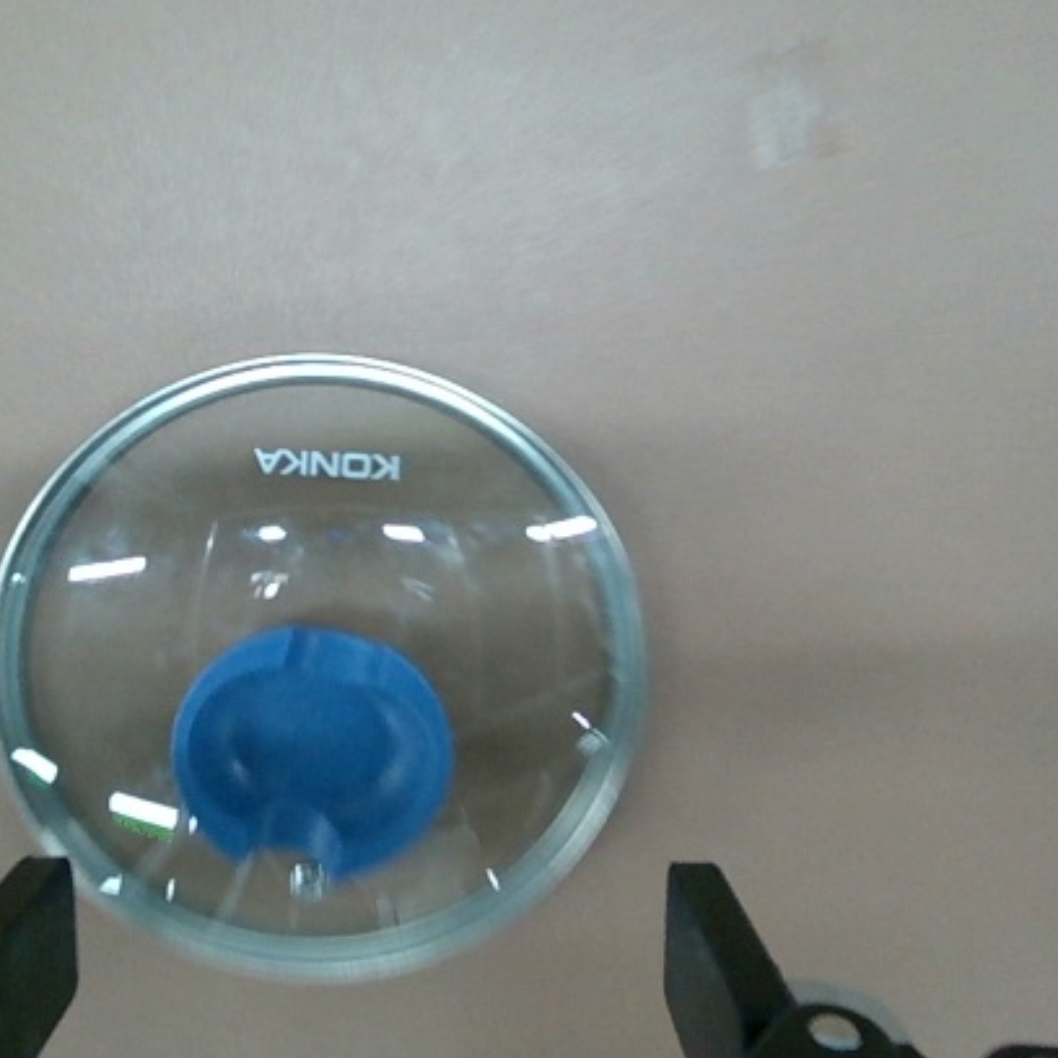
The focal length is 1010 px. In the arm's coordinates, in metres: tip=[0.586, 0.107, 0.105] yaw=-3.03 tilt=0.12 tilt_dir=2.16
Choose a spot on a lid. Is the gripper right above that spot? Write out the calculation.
Lid: at (317, 639)
Where the gripper would land: (378, 671)
Gap right in the image ≈ -0.015 m
Gap up in the image ≈ 0.008 m
Image right, in the arm's axes = (cos(yaw), sin(yaw)) = (cos(-3.03), sin(-3.03)) = (-0.994, -0.111)
Image up, in the arm's axes = (-sin(yaw), cos(yaw)) = (0.111, -0.994)
Move = gap right · image right + gap up · image up = -0.015 · (-0.994, -0.111) + 0.008 · (0.111, -0.994) = (0.016, -0.006) m
Goal = tip + move = (0.586, 0.107) + (0.016, -0.006) = (0.602, 0.101) m
Length of the move = √(0.016² + (-0.006)²) = 0.017 m
Lined up (within 0.02 m)? 0.017 < 0.02, so yes
